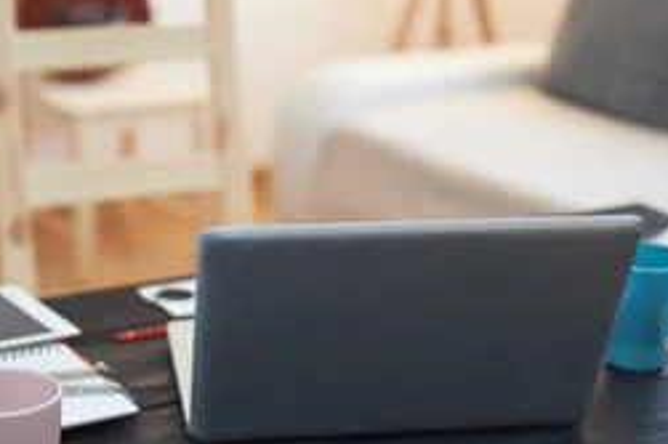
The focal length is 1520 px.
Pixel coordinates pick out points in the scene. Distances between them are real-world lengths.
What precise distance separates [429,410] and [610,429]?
0.51 feet

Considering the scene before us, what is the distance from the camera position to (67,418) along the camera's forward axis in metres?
1.21

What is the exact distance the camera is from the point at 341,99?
330cm

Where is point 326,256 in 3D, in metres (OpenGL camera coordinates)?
(-0.01, -0.03, -1.12)

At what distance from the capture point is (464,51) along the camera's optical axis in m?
3.60

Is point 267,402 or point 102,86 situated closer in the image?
point 267,402

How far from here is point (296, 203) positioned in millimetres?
3390

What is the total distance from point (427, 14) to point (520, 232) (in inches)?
134

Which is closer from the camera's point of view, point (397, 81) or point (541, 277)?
point (541, 277)

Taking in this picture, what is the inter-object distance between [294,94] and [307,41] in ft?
3.29

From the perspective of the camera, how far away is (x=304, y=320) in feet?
3.76

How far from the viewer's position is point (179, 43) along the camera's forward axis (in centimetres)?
192

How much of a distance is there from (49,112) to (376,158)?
2.75 ft

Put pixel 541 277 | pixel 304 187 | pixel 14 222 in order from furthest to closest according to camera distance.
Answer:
pixel 304 187, pixel 14 222, pixel 541 277

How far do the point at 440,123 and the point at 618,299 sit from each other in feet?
6.54

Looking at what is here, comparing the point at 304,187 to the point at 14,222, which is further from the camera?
the point at 304,187

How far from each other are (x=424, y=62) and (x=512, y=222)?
92.5 inches

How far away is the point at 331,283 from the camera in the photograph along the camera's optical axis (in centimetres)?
113

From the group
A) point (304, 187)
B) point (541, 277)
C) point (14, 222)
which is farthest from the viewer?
point (304, 187)

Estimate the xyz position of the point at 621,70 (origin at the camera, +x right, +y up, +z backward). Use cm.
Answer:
(61, 32, -326)

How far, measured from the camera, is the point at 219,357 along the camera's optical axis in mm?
1152

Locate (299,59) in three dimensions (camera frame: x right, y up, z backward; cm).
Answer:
(-10, 46, -435)

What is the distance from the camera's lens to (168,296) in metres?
1.51
